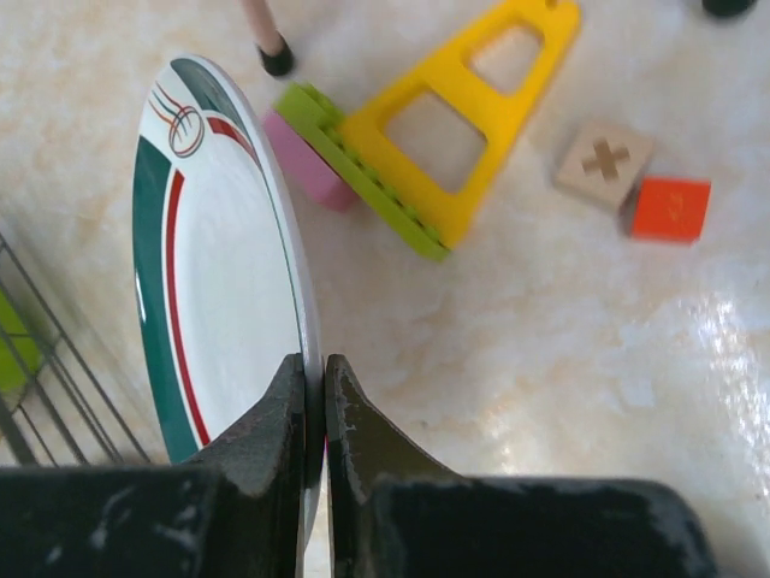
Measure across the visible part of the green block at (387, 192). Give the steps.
Real size ≈ 12.9 cm
Endpoints: (287, 90), (447, 253)
Size in pixels = √((447 - 287)² + (253 - 90)²) = 228 px
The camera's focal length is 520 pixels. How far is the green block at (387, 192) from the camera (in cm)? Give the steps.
Depth = focal length · real size / size in pixels = 520 · 12.9 / 228 = 29.4 cm
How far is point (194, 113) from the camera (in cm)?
19.0
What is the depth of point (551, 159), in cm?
26.0
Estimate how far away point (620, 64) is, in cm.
24.7
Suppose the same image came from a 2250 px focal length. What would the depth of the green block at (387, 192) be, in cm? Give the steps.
Depth = focal length · real size / size in pixels = 2250 · 12.9 / 228 = 127.3 cm
